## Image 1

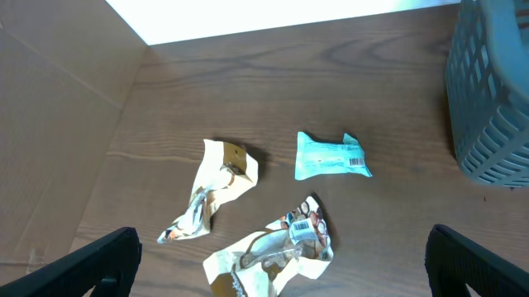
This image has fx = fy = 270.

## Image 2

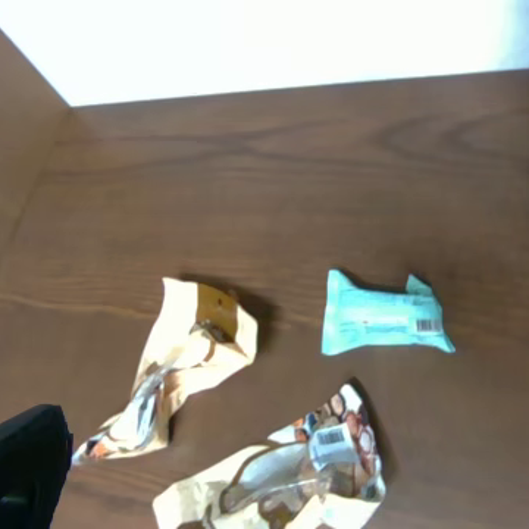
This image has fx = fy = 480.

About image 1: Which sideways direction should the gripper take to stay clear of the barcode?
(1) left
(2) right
1
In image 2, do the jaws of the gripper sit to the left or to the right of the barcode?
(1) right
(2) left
2
